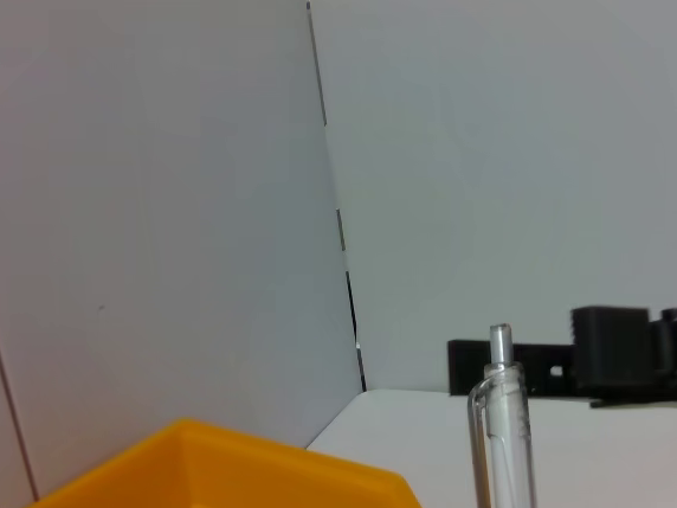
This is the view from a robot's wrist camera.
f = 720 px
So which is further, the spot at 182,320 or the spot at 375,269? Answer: The spot at 375,269
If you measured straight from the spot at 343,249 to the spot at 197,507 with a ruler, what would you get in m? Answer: About 0.339 meters
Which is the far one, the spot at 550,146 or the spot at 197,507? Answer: The spot at 550,146
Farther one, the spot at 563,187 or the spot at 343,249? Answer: The spot at 343,249
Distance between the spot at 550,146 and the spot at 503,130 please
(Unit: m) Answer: About 0.045 meters
